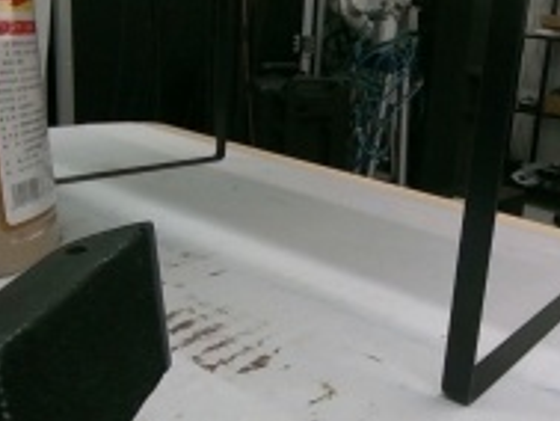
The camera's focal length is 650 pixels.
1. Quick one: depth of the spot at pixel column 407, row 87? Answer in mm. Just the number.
2129
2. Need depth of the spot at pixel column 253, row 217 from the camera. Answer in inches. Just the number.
17.2
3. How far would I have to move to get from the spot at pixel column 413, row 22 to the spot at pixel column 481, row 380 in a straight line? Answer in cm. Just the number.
203.8
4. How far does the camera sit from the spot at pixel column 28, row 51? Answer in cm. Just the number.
32.5
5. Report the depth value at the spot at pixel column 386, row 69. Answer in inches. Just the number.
82.9
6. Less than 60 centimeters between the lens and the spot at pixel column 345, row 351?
yes
